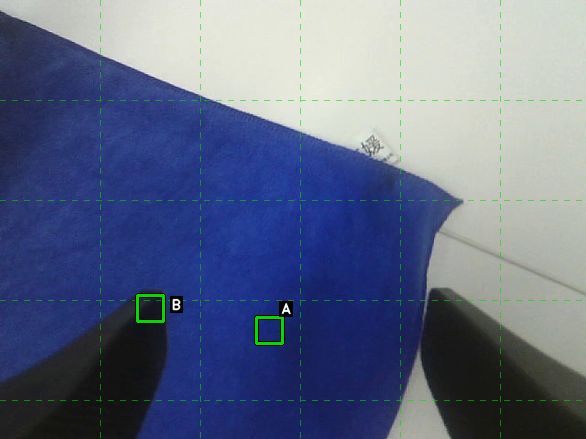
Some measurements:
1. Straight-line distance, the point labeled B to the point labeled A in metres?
about 0.128 m
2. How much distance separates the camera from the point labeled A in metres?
about 0.227 m
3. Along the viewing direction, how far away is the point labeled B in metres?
about 0.106 m
